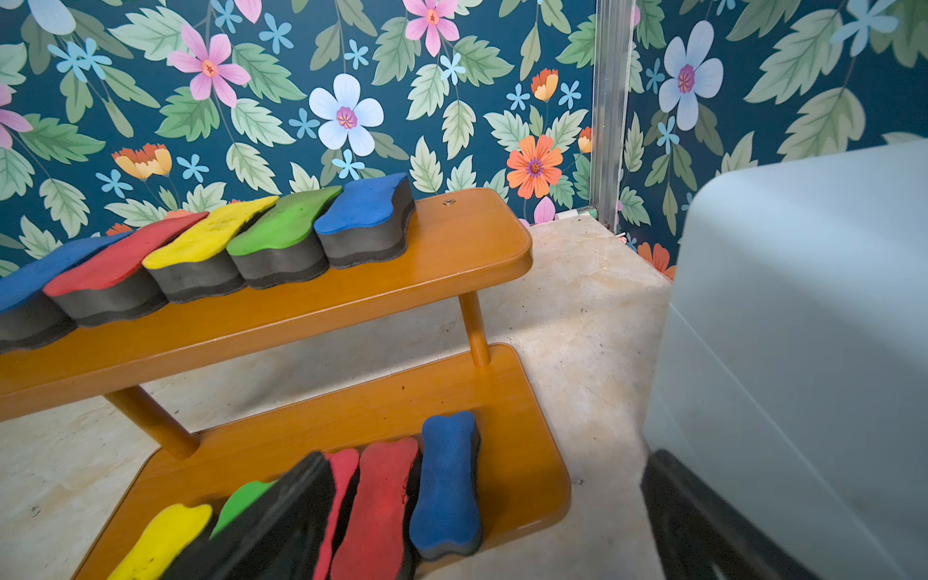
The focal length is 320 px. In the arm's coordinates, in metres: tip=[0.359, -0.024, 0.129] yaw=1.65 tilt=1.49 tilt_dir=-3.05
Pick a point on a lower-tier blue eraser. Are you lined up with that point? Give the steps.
Lower-tier blue eraser: at (447, 482)
Where the gripper would land if it went straight down: below the picture
Error right in the picture ≈ -0.032 m
Error up in the picture ≈ 0.048 m
Picture right, in the arm's axes = (cos(yaw), sin(yaw)) = (cos(1.65), sin(1.65)) = (-0.079, 0.997)
Picture up, in the arm's axes = (-sin(yaw), cos(yaw)) = (-0.997, -0.079)
Move = error right * picture right + error up * picture up = -0.032 * (-0.079, 0.997) + 0.048 * (-0.997, -0.079) = (-0.045, -0.036) m
Target = tip + move = (0.359, -0.024) + (-0.045, -0.036) = (0.314, -0.060) m
Distance to move = sqrt((-0.045)^2 + (-0.036)^2) = 0.058 m
Lined up (within 0.02 m)? 0.058 >= 0.02, so no
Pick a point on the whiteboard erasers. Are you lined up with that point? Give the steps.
Whiteboard erasers: at (281, 236)
Where the gripper would land if it went straight down: below the picture
Error right in the picture ≈ -0.088 m
Error up in the picture ≈ 0.086 m
Picture right, in the arm's axes = (cos(yaw), sin(yaw)) = (cos(1.65), sin(1.65)) = (-0.079, 0.997)
Picture up, in the arm's axes = (-sin(yaw), cos(yaw)) = (-0.997, -0.079)
Move = error right * picture right + error up * picture up = -0.088 * (-0.079, 0.997) + 0.086 * (-0.997, -0.079) = (-0.079, -0.095) m
Target = tip + move = (0.359, -0.024) + (-0.079, -0.095) = (0.280, -0.119) m
Distance to move = sqrt((-0.079)^2 + (-0.095)^2) = 0.124 m
Lined up (within 0.02 m)? 0.124 >= 0.02, so no
